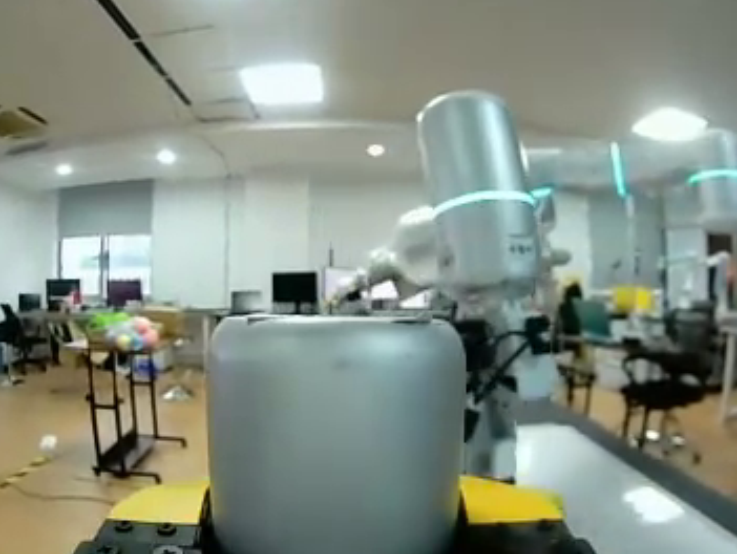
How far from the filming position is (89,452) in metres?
2.235

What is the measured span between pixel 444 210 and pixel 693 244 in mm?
6225

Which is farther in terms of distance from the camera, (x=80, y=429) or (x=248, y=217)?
(x=248, y=217)

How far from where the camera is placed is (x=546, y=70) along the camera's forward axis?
2.941 metres

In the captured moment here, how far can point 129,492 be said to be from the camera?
1831 millimetres

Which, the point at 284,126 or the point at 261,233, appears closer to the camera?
the point at 284,126

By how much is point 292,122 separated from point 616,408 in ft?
12.465

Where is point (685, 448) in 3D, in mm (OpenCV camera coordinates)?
(2085, 1082, 2196)

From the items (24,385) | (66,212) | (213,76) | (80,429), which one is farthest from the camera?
(66,212)

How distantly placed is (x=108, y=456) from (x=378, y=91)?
332.3 cm

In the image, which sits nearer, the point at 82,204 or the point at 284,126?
the point at 284,126

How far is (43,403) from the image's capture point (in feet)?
10.063

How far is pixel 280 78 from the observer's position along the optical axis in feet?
10.277

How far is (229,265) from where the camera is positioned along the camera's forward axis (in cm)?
524.2

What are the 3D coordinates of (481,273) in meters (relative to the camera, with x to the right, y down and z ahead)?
(0.091, -0.003, 0.349)

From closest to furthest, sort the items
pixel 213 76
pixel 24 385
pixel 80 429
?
pixel 80 429 → pixel 213 76 → pixel 24 385

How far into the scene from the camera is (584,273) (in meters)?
5.377

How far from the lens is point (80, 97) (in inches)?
113.97

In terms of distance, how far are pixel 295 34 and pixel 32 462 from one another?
3.142 m

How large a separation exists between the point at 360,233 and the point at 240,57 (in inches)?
114.79

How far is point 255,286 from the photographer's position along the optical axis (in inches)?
207.55

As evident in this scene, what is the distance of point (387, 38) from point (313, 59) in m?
0.581

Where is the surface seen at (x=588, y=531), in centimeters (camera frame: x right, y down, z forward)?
(24.6, 27.5, 38.5)
